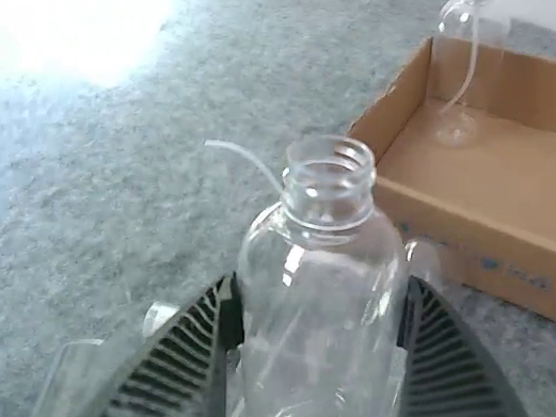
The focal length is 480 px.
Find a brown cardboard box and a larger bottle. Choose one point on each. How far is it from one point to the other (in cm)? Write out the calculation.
Brown cardboard box: pixel (545, 206), depth ≈ 34.2 cm
Larger bottle: pixel (322, 265), depth ≈ 11.8 cm
Offset in the image plane ≈ 15.6 cm
Depth offset = 34.2 - 11.8 = 22.4 cm
Total distance = sqrt(offset in the image plane^2 + depth offset^2) = sqrt(15.6^2 + 22.4^2) = 27.3 cm
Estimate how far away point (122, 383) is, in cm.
9.0
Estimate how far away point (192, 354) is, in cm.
10.0
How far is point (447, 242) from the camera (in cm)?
28.1
